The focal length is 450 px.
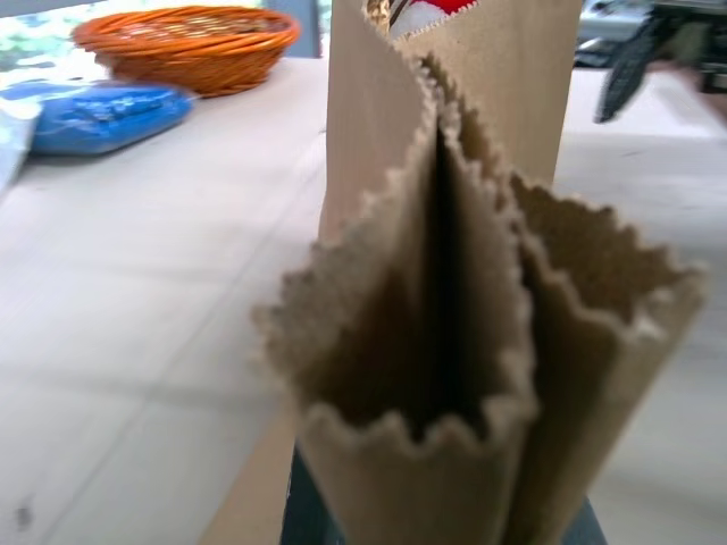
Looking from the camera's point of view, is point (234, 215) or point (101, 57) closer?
point (234, 215)

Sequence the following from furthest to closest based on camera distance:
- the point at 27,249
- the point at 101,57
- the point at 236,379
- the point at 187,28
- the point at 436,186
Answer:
the point at 187,28 > the point at 101,57 > the point at 27,249 > the point at 236,379 > the point at 436,186

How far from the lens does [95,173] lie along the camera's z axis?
396mm

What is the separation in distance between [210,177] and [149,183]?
51 mm

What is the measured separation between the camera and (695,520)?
16.1cm

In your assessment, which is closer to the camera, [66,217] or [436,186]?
[436,186]

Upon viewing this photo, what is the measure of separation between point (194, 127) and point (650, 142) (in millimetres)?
458

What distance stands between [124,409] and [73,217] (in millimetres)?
204

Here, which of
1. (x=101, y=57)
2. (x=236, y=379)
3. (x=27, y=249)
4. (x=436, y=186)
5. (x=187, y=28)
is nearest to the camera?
(x=436, y=186)

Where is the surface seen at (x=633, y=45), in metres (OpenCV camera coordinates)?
(0.161, -0.137, 0.265)

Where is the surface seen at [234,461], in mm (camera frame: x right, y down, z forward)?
(-52, 76, 182)

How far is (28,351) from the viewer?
0.228 m

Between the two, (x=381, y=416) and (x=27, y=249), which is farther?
(x=27, y=249)

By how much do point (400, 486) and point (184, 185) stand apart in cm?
37.3

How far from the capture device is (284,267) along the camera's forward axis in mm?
283

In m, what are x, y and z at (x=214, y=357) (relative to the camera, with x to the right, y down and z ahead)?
(-0.075, 0.041, 0.225)

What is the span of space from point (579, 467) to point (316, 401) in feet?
0.113

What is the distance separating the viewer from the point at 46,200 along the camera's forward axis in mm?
357

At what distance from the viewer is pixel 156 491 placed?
0.562 ft

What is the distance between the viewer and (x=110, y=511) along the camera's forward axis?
16.5 cm

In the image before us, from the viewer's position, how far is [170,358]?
224 millimetres

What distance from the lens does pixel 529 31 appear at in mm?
171

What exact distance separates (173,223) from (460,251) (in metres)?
0.300
